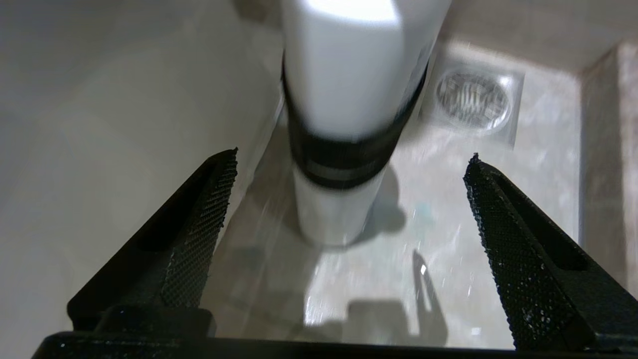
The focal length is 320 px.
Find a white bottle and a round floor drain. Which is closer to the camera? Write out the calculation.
White bottle: at (360, 41), depth ≈ 9.2 cm
Round floor drain: at (470, 95), depth ≈ 37.9 cm
Comparison: 9.2 < 37.9
Closer to the camera: white bottle
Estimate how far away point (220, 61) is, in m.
0.240
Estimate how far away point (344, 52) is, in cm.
9.5
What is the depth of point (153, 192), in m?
0.191
